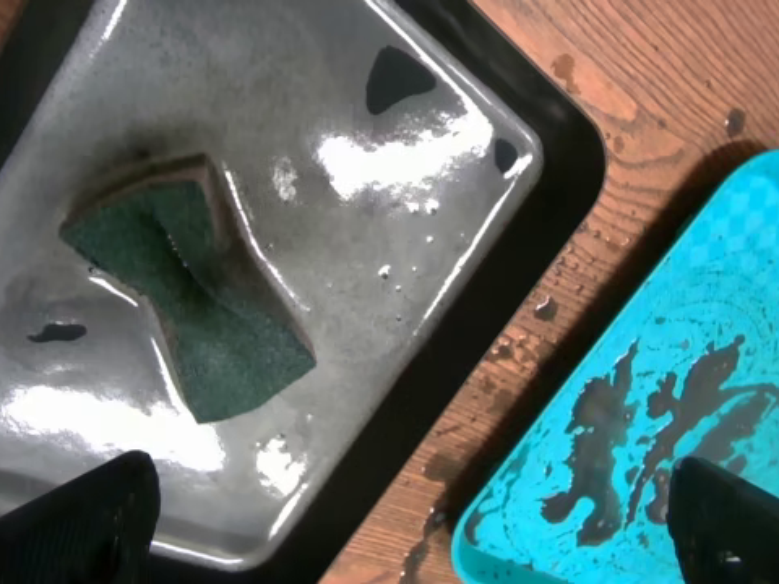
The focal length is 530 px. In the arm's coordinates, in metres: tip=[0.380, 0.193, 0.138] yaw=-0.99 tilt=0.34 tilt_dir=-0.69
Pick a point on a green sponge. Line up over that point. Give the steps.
Green sponge: pixel (146, 236)
Going straight down, the gripper lands at: (305, 263)
Error right in the image ≈ -0.053 m
Error up in the image ≈ 0.023 m
Image right, in the arm's axes = (cos(yaw), sin(yaw)) = (cos(-0.99), sin(-0.99)) = (0.549, -0.836)
Image up, in the arm's axes = (-sin(yaw), cos(yaw)) = (0.836, 0.549)
Move = error right · image right + error up · image up = -0.053 · (0.549, -0.836) + 0.023 · (0.836, 0.549) = (-0.010, 0.057) m
New position = tip + move = (0.380, 0.193) + (-0.010, 0.057) = (0.370, 0.250) m
Distance to move = √((-0.010)² + 0.057²) = 0.058 m
Already lined up (within 0.02 m)? 0.058 ≥ 0.02, so no
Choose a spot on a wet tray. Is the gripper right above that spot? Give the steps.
Wet tray: pixel (753, 370)
Going straight down, the gripper lands at: (305, 263)
Error right in the image ≈ 0.281 m
Error up in the image ≈ -0.098 m
Image right, in the arm's axes = (cos(yaw), sin(yaw)) = (cos(-0.99), sin(-0.99)) = (0.549, -0.836)
Image up, in the arm's axes = (-sin(yaw), cos(yaw)) = (0.836, 0.549)
Move = error right · image right + error up · image up = 0.281 · (0.549, -0.836) + (-0.098) · (0.836, 0.549) = (0.072, -0.289) m
New position = tip + move = (0.380, 0.193) + (0.072, -0.289) = (0.452, -0.096) m
Distance to move = √(0.072² + (-0.289)²) = 0.298 m
Lined up (within 0.02 m)? 0.298 ≥ 0.02, so no
